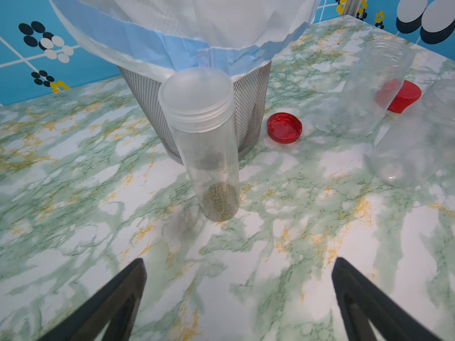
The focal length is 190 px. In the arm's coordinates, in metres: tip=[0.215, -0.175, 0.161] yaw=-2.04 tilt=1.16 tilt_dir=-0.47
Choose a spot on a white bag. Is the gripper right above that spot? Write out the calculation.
White bag: at (156, 37)
Where the gripper would land: (237, 301)
Error right in the image ≈ -0.058 m
Error up in the image ≈ 0.140 m
Image right, in the arm's axes = (cos(yaw), sin(yaw)) = (cos(-2.04), sin(-2.04)) = (-0.452, -0.892)
Image up, in the arm's axes = (-sin(yaw), cos(yaw)) = (0.892, -0.452)
Move = error right × image right + error up × image up = -0.058 × (-0.452, -0.892) + 0.140 × (0.892, -0.452) = (0.151, -0.012) m
New position = tip + move = (0.215, -0.175) + (0.151, -0.012) = (0.366, -0.187) m
Length of the move = √(0.151² + (-0.012)²) = 0.151 m
Lined up (within 0.02 m)? 0.151 ≥ 0.02, so no
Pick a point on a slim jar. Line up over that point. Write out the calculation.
Slim jar: at (374, 81)
Where the gripper would land: (237, 301)
Error right in the image ≈ 0.207 m
Error up in the image ≈ 0.242 m
Image right, in the arm's axes = (cos(yaw), sin(yaw)) = (cos(-2.04), sin(-2.04)) = (-0.452, -0.892)
Image up, in the arm's axes = (-sin(yaw), cos(yaw)) = (0.892, -0.452)
Move = error right × image right + error up × image up = 0.207 × (-0.452, -0.892) + 0.242 × (0.892, -0.452) = (0.122, -0.294) m
New position = tip + move = (0.215, -0.175) + (0.122, -0.294) = (0.337, -0.469) m
Length of the move = √(0.122² + (-0.294)²) = 0.318 m
Already lined up (within 0.02 m)? 0.318 ≥ 0.02, so no
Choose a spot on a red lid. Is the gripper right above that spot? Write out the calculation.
Red lid: at (283, 123)
Where the gripper would land: (237, 301)
Error right in the image ≈ 0.094 m
Error up in the image ≈ 0.264 m
Image right, in the arm's axes = (cos(yaw), sin(yaw)) = (cos(-2.04), sin(-2.04)) = (-0.452, -0.892)
Image up, in the arm's axes = (-sin(yaw), cos(yaw)) = (0.892, -0.452)
Move = error right × image right + error up × image up = 0.094 × (-0.452, -0.892) + 0.264 × (0.892, -0.452) = (0.193, -0.203) m
New position = tip + move = (0.215, -0.175) + (0.193, -0.203) = (0.408, -0.378) m
Length of the move = √(0.193² + (-0.203)²) = 0.280 m
Lined up (within 0.02 m)? 0.280 ≥ 0.02, so no
